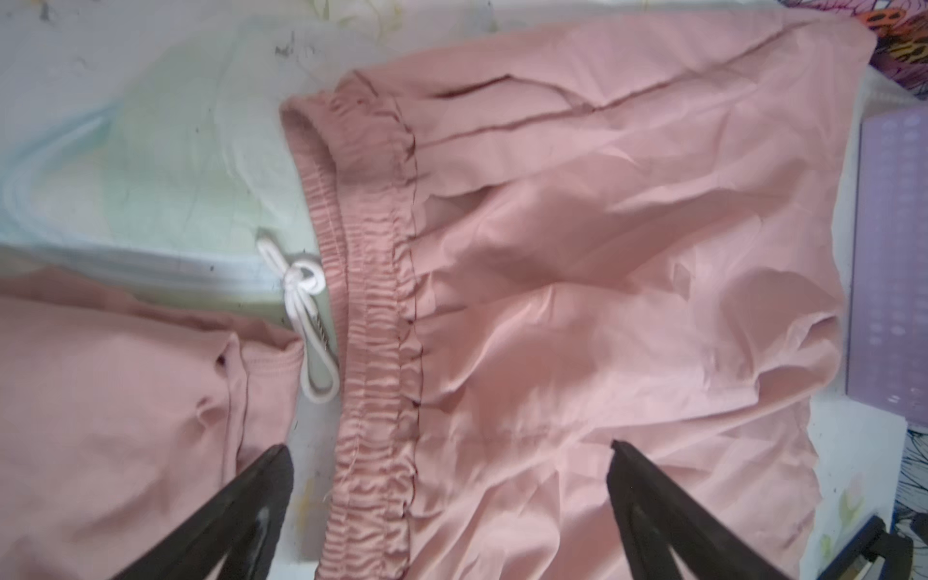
A crop window starts centred on the image; to move it farther from the white drawstring at x=301, y=276, should it slide left or right?
[A] left [B] right
[B]
To centre the white drawstring at x=301, y=276 in the frame, would a left or right pan of the camera help?
[A] left [B] right
[A]
